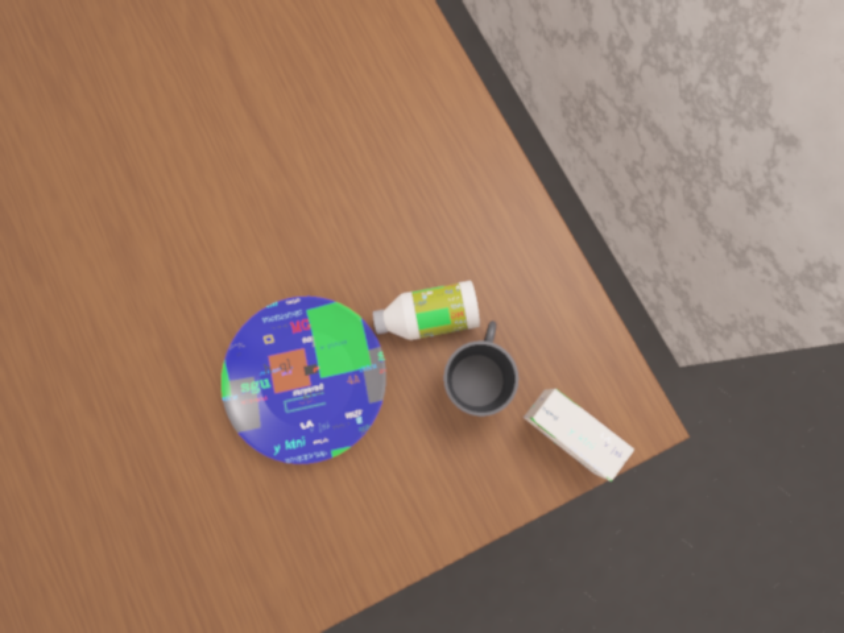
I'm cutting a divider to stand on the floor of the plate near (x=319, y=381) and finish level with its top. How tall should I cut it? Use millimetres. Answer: 19
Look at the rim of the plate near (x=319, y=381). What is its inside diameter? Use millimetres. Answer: 210
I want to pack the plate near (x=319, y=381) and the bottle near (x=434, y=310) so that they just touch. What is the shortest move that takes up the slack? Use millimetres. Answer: 6
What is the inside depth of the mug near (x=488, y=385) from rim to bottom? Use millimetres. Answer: 78
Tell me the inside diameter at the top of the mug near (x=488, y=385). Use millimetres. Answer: 80
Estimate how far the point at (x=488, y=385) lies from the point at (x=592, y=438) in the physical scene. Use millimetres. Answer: 147
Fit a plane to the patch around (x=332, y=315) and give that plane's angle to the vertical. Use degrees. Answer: 65
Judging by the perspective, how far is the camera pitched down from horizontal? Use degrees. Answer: 81
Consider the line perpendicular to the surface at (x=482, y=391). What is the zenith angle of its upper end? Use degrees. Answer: 0
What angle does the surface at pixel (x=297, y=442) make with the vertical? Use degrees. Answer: 67
